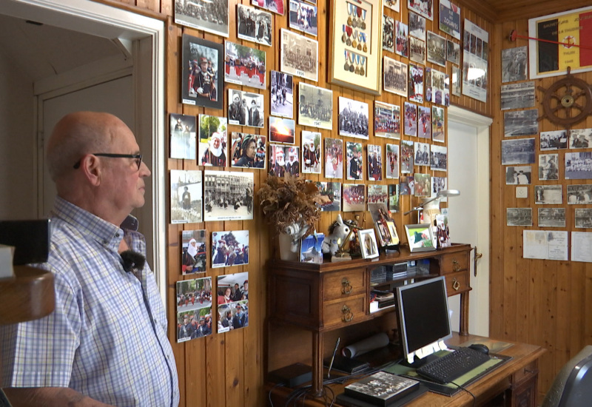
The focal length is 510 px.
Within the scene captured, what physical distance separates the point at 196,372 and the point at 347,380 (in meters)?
0.70

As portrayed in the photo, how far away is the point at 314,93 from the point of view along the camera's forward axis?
2.51 m

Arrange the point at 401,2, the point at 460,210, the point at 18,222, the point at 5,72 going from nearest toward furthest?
the point at 18,222, the point at 5,72, the point at 401,2, the point at 460,210

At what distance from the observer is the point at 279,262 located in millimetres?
2236

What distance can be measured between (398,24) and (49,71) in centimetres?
200

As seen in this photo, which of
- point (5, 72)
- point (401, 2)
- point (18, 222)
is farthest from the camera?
point (401, 2)

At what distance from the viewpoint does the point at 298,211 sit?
2129 mm

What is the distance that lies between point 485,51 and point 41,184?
3.43 m

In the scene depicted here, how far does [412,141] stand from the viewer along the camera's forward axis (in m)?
3.25

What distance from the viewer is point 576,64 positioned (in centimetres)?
388

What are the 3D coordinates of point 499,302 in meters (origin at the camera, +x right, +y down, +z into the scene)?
(1.71, 0.83, 4.25)

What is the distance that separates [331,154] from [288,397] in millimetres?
1188

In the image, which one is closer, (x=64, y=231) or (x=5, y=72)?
(x=64, y=231)

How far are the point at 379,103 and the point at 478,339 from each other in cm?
150

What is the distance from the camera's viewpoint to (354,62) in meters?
2.71

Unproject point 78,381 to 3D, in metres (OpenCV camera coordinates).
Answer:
(-0.51, 0.42, 1.20)

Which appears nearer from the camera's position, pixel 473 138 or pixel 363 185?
pixel 363 185

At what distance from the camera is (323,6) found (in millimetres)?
2588

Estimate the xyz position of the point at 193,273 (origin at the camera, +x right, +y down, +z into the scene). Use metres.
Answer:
(-0.40, 0.27, 1.98)

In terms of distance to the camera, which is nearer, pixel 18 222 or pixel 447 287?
pixel 18 222

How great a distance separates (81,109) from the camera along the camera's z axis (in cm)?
235

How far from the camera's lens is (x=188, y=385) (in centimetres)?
196

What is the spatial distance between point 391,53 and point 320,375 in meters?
1.95
